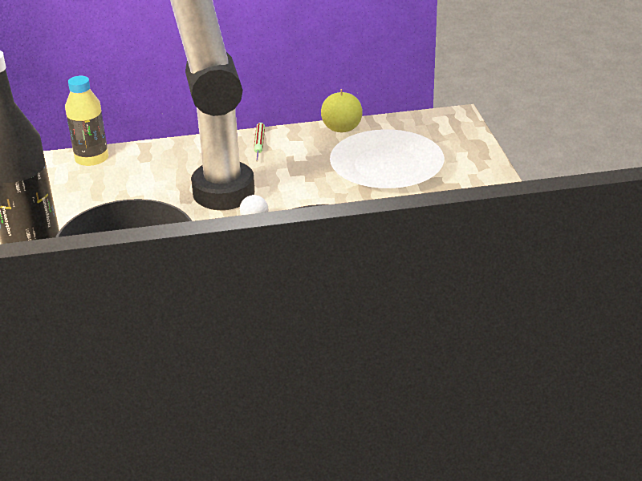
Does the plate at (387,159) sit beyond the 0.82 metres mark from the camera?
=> yep
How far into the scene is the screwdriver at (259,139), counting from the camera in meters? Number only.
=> 1.66
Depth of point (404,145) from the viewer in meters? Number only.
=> 1.64
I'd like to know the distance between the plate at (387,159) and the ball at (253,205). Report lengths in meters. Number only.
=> 0.25
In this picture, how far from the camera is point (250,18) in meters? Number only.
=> 1.90
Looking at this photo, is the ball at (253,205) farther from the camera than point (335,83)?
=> nope
